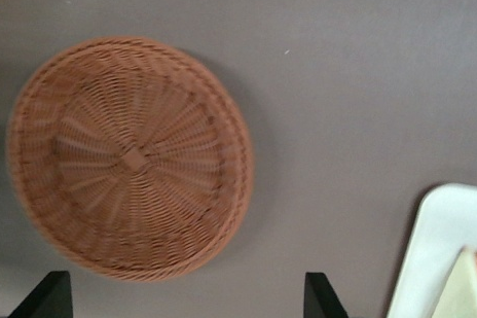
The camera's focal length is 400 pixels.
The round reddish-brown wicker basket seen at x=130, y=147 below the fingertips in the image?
no
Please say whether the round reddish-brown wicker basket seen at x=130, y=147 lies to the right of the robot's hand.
no
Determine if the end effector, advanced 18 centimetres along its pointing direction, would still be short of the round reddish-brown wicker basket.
yes
